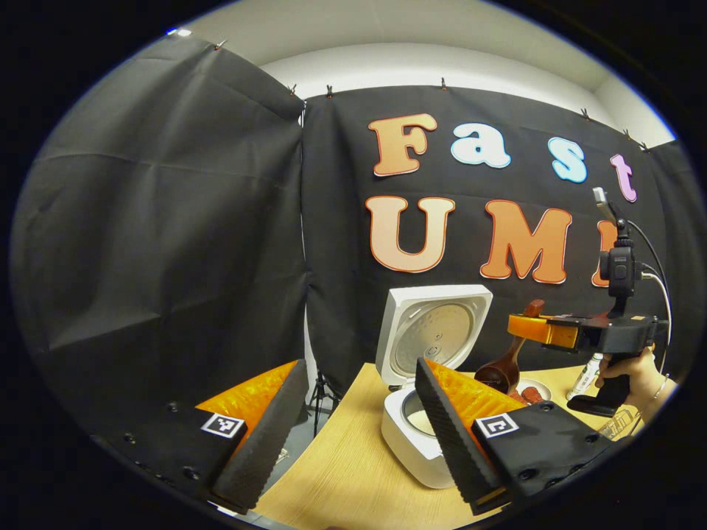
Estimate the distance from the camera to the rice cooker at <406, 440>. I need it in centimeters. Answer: 27.4
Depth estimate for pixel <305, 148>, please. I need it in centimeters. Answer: 93.4
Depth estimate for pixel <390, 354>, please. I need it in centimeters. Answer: 36.0
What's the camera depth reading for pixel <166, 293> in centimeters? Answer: 42.4
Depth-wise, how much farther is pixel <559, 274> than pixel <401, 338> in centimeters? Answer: 25.1
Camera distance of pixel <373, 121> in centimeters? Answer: 83.0
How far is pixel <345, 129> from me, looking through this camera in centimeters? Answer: 87.4
